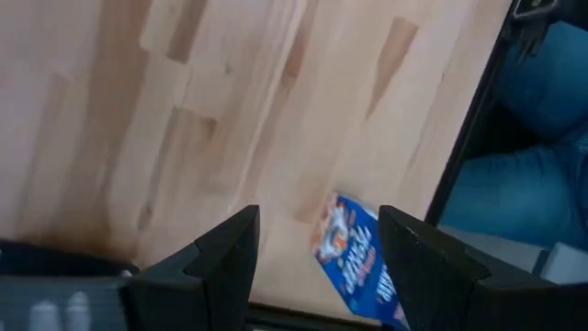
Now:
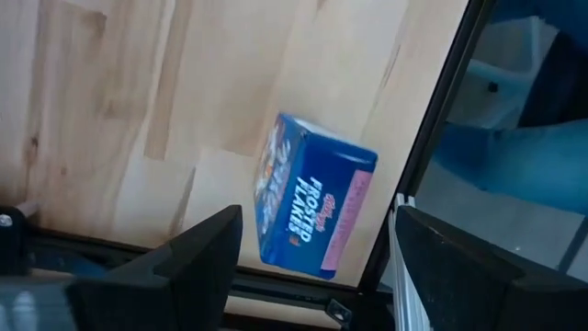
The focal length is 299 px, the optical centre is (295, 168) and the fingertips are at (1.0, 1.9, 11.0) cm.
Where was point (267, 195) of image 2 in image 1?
[346, 263]
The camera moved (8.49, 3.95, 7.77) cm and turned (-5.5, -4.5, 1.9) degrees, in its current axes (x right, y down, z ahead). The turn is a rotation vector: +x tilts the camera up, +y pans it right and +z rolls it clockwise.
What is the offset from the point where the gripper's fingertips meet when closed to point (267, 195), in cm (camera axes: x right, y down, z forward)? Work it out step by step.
Same point in image 1: (346, 263)
Lens distortion: small
Without the rotation = (346, 263) rotated by (5.5, 4.5, -1.9) degrees = (372, 231)
Shift in x = 372 - 267 = 105 px
Pixels from centre = 372 - 295 = 77 px
Depth = (focal length * move right - pixels from centre * move ahead) / shift = (299 * 8.49 - 77 * 7.77) / 105 = (2538.51 - 598.29) / 105 = 1940.22 / 105 = 18.5 cm
Right of the camera = (x - centre x) * depth / focal length = (267 - 295) * 18.5 / 299 = -1.7 cm
Down from the camera = (y - centre y) * depth / focal length = (195 - 168) * 18.5 / 299 = 1.7 cm
From the fingertips = (right, down, depth) - fingertips = (-1.7, 1.7, 18.5) - (1.0, 1.9, 11.0) = (-2.7, -0.2, 7.5) cm
Would closing now pinch that exact spot? no
